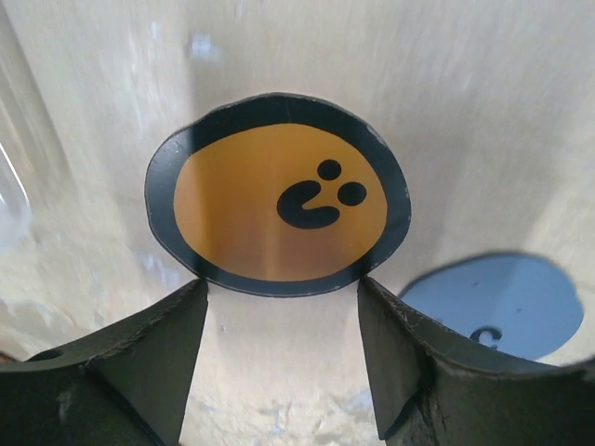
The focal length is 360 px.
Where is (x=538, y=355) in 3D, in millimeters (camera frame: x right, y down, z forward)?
(119, 65, 179)

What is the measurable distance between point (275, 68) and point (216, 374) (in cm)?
15.5

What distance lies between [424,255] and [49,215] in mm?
140

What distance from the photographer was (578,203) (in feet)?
0.423

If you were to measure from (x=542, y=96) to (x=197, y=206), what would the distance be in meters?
0.113

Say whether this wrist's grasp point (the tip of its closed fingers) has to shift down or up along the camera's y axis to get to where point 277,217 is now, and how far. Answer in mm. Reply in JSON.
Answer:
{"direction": "up", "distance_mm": 28}

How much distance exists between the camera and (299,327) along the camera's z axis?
0.545ft

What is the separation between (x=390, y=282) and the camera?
151 mm

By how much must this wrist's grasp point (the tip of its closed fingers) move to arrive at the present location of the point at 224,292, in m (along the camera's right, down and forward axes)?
(-0.024, 0.003, 0.003)

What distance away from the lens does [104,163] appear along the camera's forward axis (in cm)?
11.7

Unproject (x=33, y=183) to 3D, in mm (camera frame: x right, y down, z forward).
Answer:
(-90, -14, 121)

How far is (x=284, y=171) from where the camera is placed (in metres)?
0.116

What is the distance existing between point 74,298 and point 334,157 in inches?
4.96

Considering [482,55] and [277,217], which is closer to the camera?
[482,55]

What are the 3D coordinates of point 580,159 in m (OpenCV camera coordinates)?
(0.093, -0.022, 0.119)

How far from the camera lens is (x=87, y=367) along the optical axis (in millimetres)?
64

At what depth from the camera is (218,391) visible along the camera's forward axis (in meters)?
0.197

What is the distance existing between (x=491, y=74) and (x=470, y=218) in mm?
51

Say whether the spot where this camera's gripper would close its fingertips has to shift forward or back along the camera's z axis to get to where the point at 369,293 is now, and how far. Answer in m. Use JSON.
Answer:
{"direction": "back", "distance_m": 0.020}

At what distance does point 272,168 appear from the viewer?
0.377 feet

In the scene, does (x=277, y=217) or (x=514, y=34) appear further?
(x=277, y=217)

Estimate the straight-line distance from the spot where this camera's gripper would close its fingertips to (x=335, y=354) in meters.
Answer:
0.055

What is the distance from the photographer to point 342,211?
0.412 ft

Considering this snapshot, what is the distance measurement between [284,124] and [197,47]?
3.1 centimetres

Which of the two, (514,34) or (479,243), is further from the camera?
(479,243)
